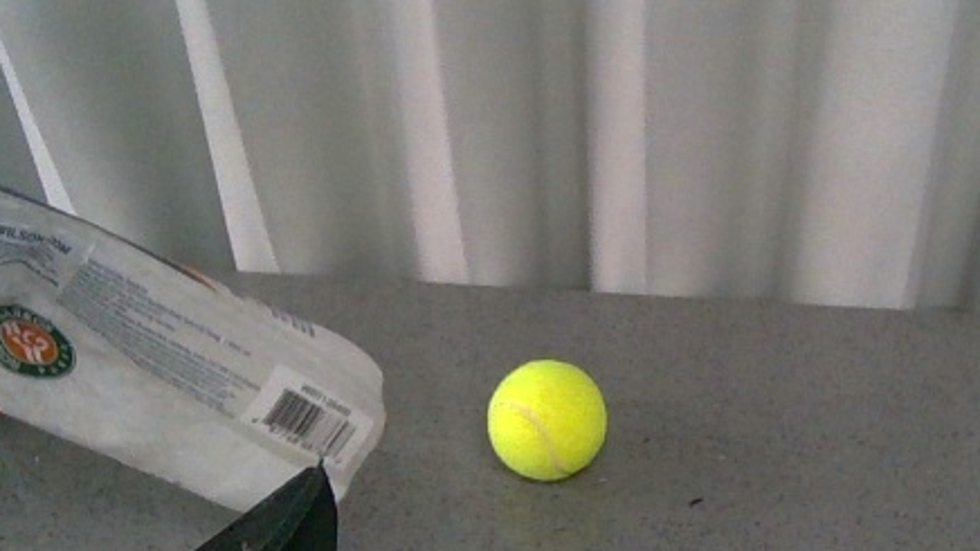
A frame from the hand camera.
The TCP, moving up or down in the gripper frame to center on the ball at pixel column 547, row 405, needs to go 0.230 m down.
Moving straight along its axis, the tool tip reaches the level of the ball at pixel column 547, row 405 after 0.324 m.
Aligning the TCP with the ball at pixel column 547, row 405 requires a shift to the left.
